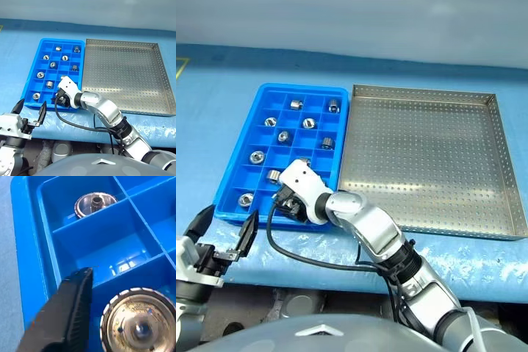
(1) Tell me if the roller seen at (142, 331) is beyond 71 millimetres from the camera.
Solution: Yes
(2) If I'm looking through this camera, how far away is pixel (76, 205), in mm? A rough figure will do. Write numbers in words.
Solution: One hundred seventy-four millimetres
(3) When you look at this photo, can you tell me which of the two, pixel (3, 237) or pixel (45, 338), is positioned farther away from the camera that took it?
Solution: Pixel (3, 237)
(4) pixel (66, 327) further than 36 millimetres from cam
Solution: Yes
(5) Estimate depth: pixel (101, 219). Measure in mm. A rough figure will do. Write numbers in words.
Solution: One hundred fifty-three millimetres
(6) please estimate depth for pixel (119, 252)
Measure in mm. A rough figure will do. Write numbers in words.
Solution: One hundred sixty-nine millimetres
